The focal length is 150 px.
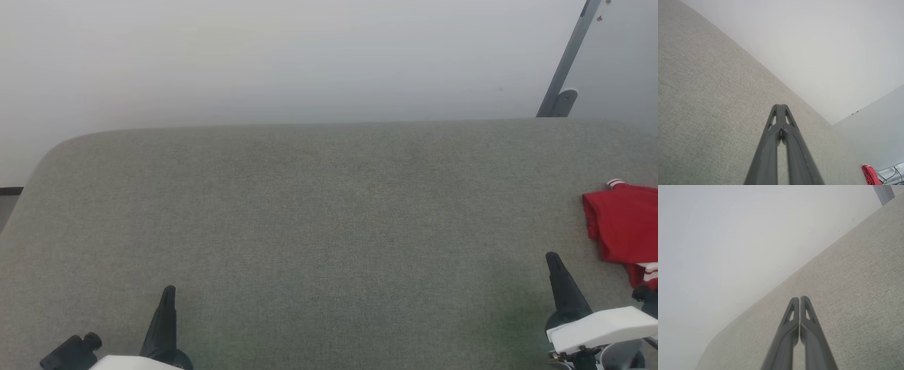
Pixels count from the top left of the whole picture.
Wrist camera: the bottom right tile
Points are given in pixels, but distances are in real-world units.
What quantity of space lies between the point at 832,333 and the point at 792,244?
1.514ft

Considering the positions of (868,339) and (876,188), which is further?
(876,188)

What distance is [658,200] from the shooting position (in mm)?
509

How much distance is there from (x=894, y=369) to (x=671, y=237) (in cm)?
72.3

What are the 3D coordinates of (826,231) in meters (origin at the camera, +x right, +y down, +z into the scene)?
(0.182, -0.186, 0.579)

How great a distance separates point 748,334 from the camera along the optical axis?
0.42 meters

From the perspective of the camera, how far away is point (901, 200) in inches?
11.96

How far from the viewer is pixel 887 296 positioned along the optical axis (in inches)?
7.22

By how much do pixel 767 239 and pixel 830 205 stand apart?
0.28 m

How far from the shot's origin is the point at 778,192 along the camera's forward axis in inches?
20.57

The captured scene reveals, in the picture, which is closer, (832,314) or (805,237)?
(832,314)

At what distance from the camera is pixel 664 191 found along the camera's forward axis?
49.4 cm

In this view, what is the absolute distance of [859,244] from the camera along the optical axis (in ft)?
0.99

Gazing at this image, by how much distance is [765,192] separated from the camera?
525 millimetres

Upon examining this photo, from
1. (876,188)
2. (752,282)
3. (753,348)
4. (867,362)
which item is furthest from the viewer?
(752,282)

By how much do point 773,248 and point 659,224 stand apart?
16.12 inches

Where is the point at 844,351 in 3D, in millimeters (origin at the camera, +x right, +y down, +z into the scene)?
(82, 96, 185)

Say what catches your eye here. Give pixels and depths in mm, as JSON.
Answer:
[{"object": "pale wall", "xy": [695, 227], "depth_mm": 575}, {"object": "grey woven-fabric bench", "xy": [874, 303], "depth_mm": 192}]
